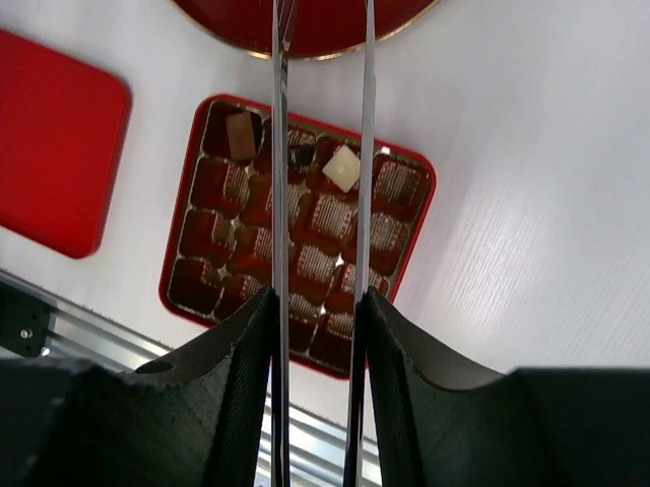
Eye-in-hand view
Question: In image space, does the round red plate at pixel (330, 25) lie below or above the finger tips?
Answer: Above.

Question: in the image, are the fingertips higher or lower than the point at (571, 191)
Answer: Lower.

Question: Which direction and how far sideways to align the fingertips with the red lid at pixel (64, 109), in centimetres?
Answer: Left: 24.6 cm.

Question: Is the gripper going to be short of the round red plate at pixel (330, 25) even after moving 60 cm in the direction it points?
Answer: Nope.

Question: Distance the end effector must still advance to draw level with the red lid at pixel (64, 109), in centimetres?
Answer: 25.2 cm.

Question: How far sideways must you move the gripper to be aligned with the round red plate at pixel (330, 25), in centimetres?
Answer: Right: 0.5 cm.

